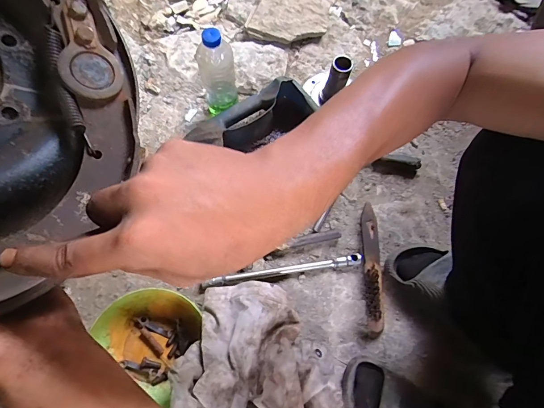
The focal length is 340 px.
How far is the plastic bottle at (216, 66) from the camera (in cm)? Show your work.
Edges: (206, 28), (227, 108)
Real size parallel to the image plane ≈ 16.2 cm
Apparent size = √((227 − 206)² + (108 − 28)²) = 83 px
Depth = focal length × real size ÷ apparent size = 340 × 16.2 ÷ 83 = 66.4 cm
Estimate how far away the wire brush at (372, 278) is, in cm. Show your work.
Edges: (368, 202), (375, 337)
Real size parallel to the image plane ≈ 25.6 cm
Apparent size = √((375 − 368)² + (337 − 202)²) = 135 px
Depth = focal length × real size ÷ apparent size = 340 × 25.6 ÷ 135 = 64.5 cm
